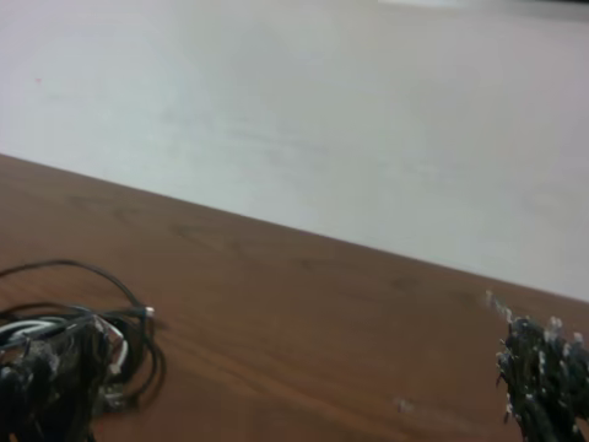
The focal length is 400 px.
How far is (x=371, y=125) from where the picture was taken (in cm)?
58.0

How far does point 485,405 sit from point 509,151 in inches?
13.28

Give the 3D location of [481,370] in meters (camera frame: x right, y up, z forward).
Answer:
(0.195, -0.155, 0.412)

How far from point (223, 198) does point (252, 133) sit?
0.13 meters

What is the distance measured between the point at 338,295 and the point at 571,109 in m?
0.38

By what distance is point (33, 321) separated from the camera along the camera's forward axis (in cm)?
37.0

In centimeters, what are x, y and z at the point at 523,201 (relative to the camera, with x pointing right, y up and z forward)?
(32.2, 2.7, 55.6)

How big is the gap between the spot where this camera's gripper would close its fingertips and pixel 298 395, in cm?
28.2

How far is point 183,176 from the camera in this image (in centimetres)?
70.0

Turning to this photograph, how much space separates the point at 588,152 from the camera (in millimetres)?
513

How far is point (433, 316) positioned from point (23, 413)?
479mm

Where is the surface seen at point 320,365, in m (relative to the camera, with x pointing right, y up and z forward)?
(0.026, -0.141, 0.388)

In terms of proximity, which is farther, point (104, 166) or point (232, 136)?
point (104, 166)

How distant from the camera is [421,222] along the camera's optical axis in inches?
23.91

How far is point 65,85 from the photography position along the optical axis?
0.71 meters

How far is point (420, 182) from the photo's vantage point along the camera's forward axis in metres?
0.59

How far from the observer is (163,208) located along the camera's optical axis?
67.2cm

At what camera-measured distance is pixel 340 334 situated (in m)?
0.43

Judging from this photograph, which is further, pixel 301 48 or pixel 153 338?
pixel 301 48

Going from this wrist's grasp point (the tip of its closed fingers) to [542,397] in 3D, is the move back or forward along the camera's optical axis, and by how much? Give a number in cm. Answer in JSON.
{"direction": "back", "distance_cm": 2.0}

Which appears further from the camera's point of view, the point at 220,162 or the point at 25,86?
the point at 25,86

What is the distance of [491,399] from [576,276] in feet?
1.00

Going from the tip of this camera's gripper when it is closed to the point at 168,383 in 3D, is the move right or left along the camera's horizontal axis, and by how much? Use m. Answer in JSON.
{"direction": "left", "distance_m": 0.109}

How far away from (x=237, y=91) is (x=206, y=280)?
303mm

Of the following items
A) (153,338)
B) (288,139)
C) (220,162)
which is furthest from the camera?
(220,162)

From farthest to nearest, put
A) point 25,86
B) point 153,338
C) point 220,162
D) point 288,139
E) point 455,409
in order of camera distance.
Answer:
point 25,86 > point 220,162 > point 288,139 > point 153,338 > point 455,409

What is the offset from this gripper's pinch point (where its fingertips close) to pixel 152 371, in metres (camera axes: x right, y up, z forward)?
(-0.123, -0.096, 0.249)
